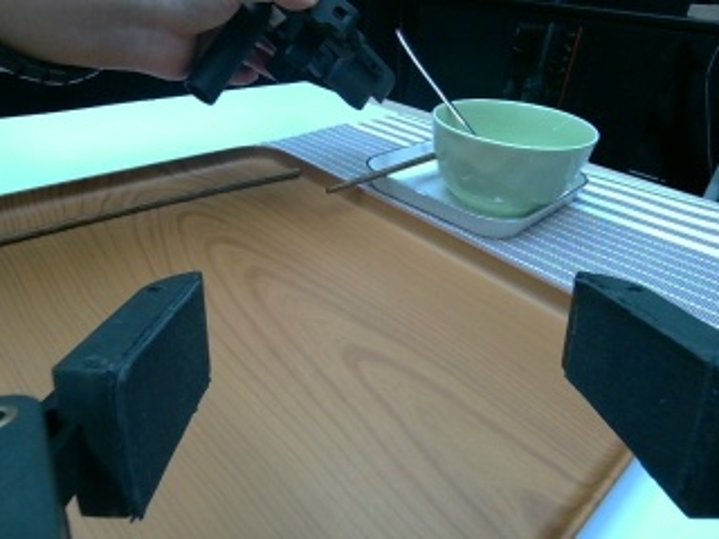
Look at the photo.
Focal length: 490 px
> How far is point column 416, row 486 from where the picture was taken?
Somewhere near 17.8cm.
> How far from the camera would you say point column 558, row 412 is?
21.3cm, roughly.
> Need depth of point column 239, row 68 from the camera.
It's 33.7cm away.
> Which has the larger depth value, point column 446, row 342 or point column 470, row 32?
The farther one is point column 470, row 32.
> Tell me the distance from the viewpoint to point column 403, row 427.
20.0cm.
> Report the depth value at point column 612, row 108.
Depth: 181.4cm.
